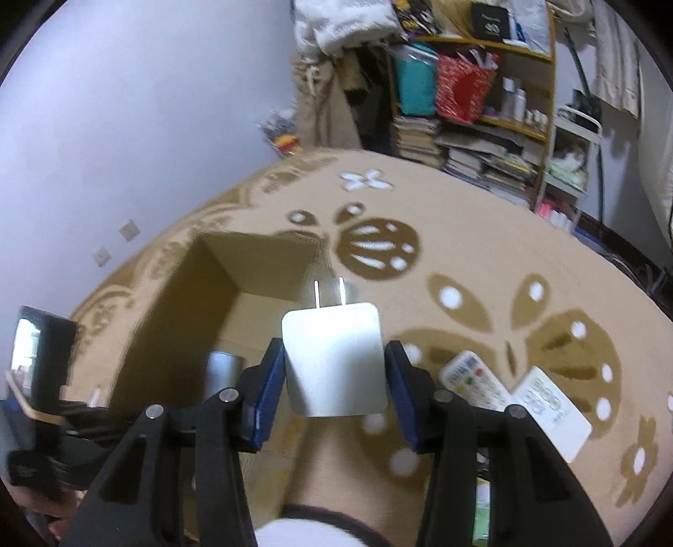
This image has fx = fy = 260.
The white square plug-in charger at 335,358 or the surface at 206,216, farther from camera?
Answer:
The surface at 206,216
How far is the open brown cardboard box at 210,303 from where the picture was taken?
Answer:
0.273 meters
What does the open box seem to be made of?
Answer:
Brown cardboard
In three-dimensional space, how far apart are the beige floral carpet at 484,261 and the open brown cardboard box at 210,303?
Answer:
0.340 meters
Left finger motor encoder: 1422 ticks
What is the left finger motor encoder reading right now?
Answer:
1422 ticks
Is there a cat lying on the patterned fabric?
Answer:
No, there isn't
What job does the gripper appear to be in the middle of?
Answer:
Moving a white square object
